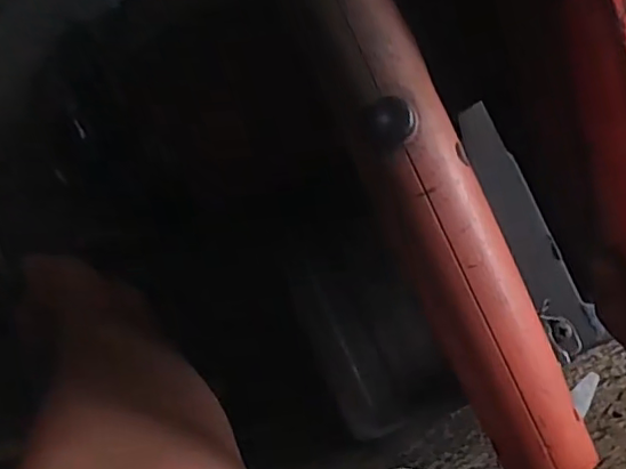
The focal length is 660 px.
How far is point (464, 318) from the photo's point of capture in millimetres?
201

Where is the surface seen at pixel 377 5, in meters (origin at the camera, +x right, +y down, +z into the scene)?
(0.022, -0.072, 0.223)

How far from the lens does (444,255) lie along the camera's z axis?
199mm

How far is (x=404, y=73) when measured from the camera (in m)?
0.210

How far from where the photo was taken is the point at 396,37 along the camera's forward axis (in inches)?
8.57

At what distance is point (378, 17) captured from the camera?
0.220m

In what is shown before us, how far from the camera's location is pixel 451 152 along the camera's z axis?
8.06 inches

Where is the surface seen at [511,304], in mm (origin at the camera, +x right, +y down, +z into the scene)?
(64, 22, 205)

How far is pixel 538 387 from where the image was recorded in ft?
0.669

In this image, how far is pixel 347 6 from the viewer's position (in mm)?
221

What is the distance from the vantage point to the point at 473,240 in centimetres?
20.0
